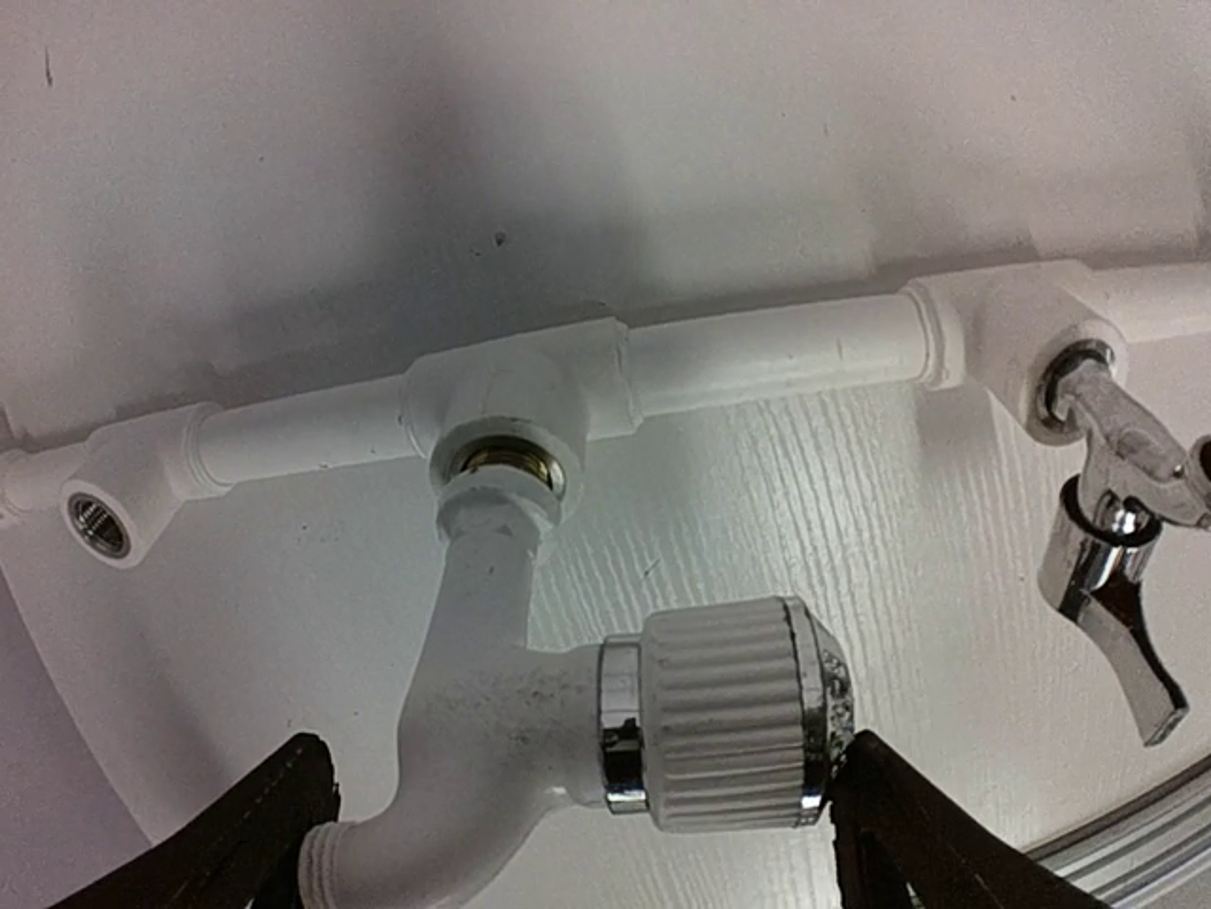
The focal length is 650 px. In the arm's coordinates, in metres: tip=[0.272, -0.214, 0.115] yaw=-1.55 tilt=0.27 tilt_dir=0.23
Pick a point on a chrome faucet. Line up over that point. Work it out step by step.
Chrome faucet: at (1141, 483)
Where the gripper would land: (591, 769)
Offset right in the picture ≈ 0.118 m
Offset up in the picture ≈ 0.040 m
Picture right, in the arm's axes = (cos(yaw), sin(yaw)) = (cos(-1.55), sin(-1.55)) = (0.021, -1.000)
Picture up, in the arm's axes = (-sin(yaw), cos(yaw)) = (1.000, 0.021)
Move = offset right · picture right + offset up · picture up = 0.118 · (0.021, -1.000) + 0.040 · (1.000, 0.021) = (0.042, -0.117) m
New position = tip + move = (0.272, -0.214) + (0.042, -0.117) = (0.314, -0.331) m
Length of the move = √(0.042² + (-0.117)²) = 0.124 m
Lined up before moving (within 0.02 m)? 0.124 ≥ 0.02, so no
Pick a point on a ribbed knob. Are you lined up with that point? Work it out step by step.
Ribbed knob: at (746, 701)
Where the gripper would land: (591, 769)
Offset right in the picture ≈ 0.022 m
Offset up in the picture ≈ 0.017 m
Picture right, in the arm's axes = (cos(yaw), sin(yaw)) = (cos(-1.55), sin(-1.55)) = (0.021, -1.000)
Picture up, in the arm's axes = (-sin(yaw), cos(yaw)) = (1.000, 0.021)
Move = offset right · picture right + offset up · picture up = 0.022 · (0.021, -1.000) + 0.017 · (1.000, 0.021) = (0.017, -0.022) m
New position = tip + move = (0.272, -0.214) + (0.017, -0.022) = (0.289, -0.236) m
Length of the move = √(0.017² + (-0.022)²) = 0.028 m
Lined up (within 0.02 m)? 0.028 ≥ 0.02, so no
